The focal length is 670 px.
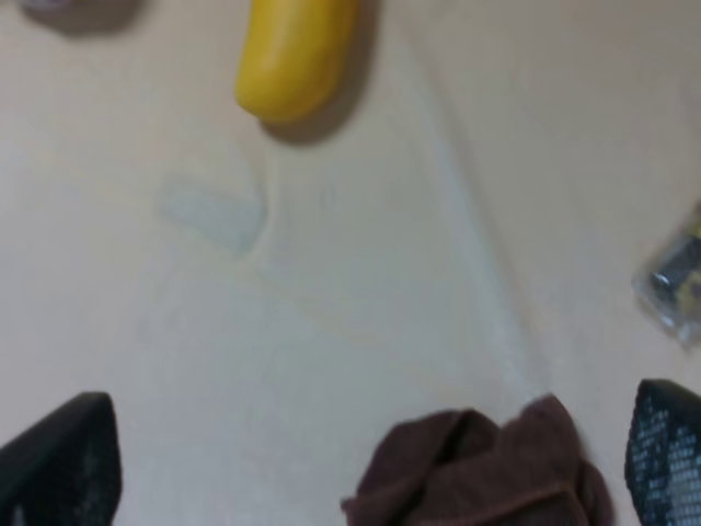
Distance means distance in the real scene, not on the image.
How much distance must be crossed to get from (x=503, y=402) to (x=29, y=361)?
29.3 cm

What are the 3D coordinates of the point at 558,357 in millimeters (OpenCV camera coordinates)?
(122, 56, 401)

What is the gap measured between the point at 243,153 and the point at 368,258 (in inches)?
4.13

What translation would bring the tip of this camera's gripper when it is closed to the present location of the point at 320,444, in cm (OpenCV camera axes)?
(-2.2, 7.9, 28.3)

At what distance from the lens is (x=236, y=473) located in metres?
0.404

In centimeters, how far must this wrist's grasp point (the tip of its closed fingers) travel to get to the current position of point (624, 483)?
4.4

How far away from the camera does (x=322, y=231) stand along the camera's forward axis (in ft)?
1.375

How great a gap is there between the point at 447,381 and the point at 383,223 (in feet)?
0.344

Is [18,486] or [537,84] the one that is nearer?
[18,486]

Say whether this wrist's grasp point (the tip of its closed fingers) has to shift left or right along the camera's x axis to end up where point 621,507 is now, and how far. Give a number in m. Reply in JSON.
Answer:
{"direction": "right", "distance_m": 0.042}

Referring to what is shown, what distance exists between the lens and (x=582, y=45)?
42.4 centimetres

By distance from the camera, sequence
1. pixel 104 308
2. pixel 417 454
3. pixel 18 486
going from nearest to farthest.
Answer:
pixel 18 486 → pixel 417 454 → pixel 104 308

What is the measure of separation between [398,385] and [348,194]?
122 mm

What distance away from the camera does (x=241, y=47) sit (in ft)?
1.431

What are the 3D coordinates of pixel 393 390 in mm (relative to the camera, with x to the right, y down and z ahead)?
(25, 77, 404)

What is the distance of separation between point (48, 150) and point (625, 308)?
1.230 feet

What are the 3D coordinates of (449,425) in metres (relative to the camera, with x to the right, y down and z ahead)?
(0.056, 0.094, 0.388)

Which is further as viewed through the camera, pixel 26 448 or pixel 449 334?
pixel 449 334

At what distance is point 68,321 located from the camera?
1.384 feet

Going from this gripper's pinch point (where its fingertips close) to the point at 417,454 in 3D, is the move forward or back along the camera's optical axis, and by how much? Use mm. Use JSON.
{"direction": "forward", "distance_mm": 255}

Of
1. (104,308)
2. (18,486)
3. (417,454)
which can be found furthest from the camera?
(104,308)

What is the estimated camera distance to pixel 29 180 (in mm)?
434

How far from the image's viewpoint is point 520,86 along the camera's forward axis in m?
0.423

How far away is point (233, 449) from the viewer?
40.6cm

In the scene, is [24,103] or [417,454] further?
[24,103]

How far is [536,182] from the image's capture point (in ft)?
1.361

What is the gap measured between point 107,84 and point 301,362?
0.723 ft
